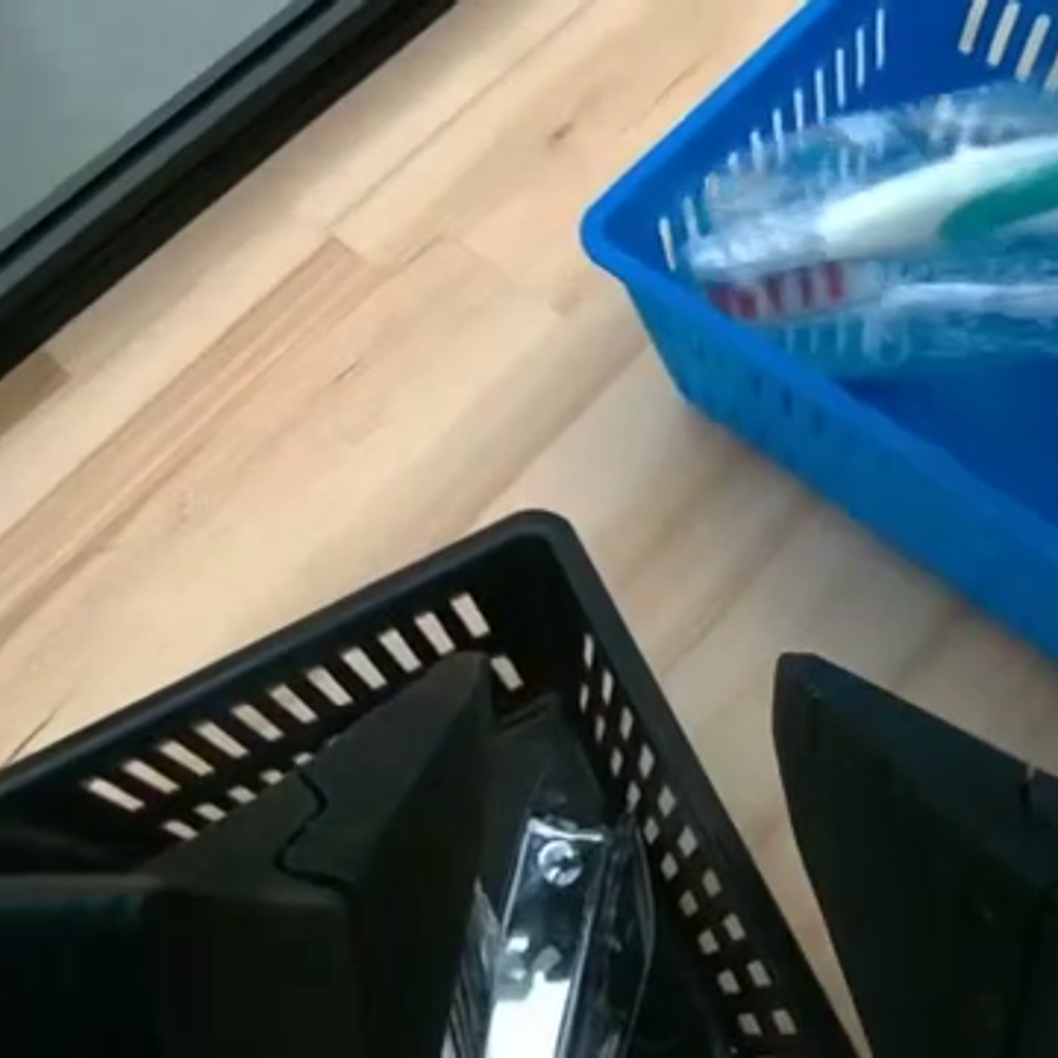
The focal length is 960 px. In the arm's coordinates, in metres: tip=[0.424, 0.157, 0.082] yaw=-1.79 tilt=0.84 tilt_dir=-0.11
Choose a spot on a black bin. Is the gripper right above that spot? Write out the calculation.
Black bin: pixel (192, 747)
Going straight down, the gripper lands at: (652, 781)
Error right in the picture ≈ -0.078 m
Error up in the picture ≈ 0.010 m
Picture right, in the arm's axes = (cos(yaw), sin(yaw)) = (cos(-1.79), sin(-1.79)) = (-0.217, -0.976)
Picture up, in the arm's axes = (-sin(yaw), cos(yaw)) = (0.976, -0.217)
Move = error right · picture right + error up · picture up = -0.078 · (-0.217, -0.976) + 0.010 · (0.976, -0.217) = (0.027, 0.074) m
New position = tip + move = (0.424, 0.157) + (0.027, 0.074) = (0.451, 0.231) m
Length of the move = √(0.027² + 0.074²) = 0.079 m
Lined up (within 0.02 m)? 0.079 ≥ 0.02, so no
